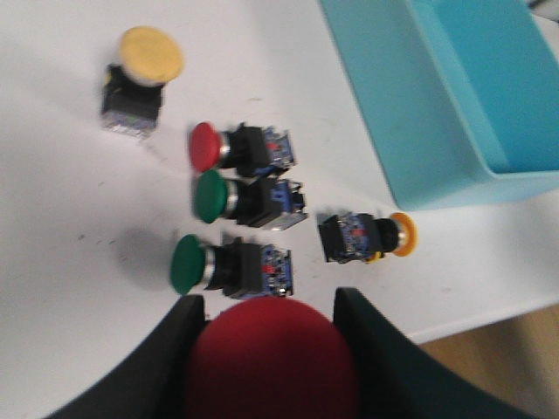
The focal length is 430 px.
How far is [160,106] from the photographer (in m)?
0.279

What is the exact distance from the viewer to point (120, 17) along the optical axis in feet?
1.077

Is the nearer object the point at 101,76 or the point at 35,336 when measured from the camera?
the point at 35,336

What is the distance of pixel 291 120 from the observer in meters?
0.384

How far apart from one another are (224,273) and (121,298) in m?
0.062

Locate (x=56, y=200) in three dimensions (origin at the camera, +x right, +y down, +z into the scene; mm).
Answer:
(-134, 6, 258)

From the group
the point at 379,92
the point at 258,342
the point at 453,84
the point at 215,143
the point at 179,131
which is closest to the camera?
the point at 258,342

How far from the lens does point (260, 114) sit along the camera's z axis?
0.369m

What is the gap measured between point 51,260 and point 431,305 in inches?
12.20

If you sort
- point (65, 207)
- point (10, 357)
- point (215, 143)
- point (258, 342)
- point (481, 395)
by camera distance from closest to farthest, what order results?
point (481, 395)
point (258, 342)
point (10, 357)
point (65, 207)
point (215, 143)

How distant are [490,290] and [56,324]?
390 mm

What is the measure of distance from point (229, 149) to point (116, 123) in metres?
0.075

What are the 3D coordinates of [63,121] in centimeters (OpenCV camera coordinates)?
(-13.9, -4.4, 27.7)

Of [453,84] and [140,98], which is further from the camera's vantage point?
[453,84]

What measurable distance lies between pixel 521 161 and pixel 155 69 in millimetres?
449

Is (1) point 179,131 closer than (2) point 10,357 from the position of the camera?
No

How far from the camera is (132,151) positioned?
0.294 meters

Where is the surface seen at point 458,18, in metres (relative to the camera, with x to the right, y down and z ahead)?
(0.230, -0.220, 0.554)

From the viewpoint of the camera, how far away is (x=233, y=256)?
0.918 ft

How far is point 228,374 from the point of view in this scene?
0.264 feet

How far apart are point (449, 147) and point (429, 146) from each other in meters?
0.020

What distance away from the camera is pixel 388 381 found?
69 mm

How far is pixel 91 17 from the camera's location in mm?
315
